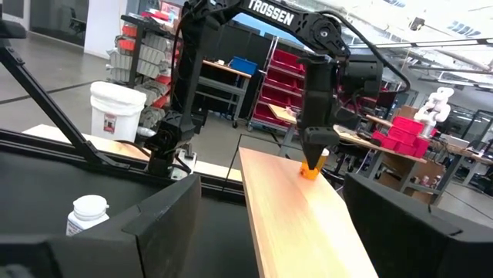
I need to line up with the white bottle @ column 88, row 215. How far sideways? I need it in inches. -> Looks like 9 inches left.
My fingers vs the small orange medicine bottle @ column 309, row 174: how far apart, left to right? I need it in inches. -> It's 5 inches right.
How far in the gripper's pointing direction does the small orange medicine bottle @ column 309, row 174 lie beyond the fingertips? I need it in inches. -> Still 14 inches.
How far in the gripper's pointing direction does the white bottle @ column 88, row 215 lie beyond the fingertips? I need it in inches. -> Around 7 inches forward.
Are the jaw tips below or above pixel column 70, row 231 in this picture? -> The jaw tips appear above pixel column 70, row 231 in the picture.
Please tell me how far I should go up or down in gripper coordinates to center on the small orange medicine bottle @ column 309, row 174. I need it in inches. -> The gripper should go 8 inches down.
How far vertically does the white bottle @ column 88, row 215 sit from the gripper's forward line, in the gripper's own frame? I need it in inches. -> Looks like 6 inches down.
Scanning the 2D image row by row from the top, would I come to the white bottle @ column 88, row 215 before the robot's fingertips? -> No.
